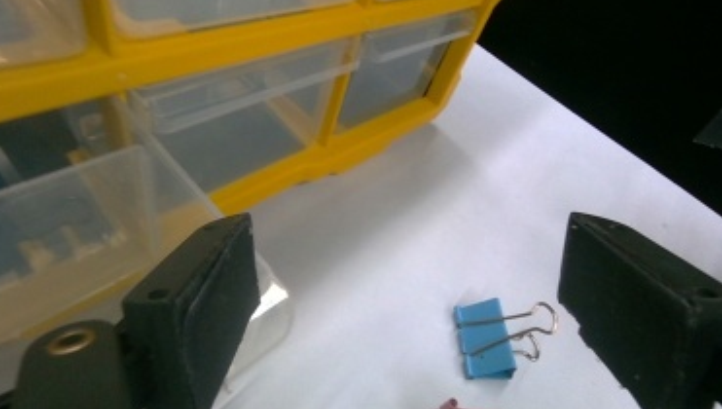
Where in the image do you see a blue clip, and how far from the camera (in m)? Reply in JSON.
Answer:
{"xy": [489, 337], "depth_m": 0.232}

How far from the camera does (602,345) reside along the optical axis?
8.2cm

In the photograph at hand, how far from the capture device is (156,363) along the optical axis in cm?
6.6

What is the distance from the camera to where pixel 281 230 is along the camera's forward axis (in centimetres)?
25.6

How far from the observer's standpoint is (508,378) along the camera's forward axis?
234 millimetres

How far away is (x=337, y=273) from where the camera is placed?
0.814 ft

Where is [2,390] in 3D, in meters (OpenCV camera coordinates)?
(-0.143, 0.074, 0.169)

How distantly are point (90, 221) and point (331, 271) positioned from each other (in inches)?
5.15

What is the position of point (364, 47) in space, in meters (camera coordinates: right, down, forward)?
(0.002, -0.082, 0.223)

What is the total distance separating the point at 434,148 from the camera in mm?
352

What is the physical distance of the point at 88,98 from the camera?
0.135m

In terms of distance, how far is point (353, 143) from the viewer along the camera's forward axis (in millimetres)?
292

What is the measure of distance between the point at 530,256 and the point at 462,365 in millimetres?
110

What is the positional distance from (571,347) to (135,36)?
0.282 metres

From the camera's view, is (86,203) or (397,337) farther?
(397,337)

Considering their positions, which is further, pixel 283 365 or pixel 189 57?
pixel 283 365

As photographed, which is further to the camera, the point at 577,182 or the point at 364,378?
the point at 577,182

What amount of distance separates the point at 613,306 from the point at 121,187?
15.0 centimetres
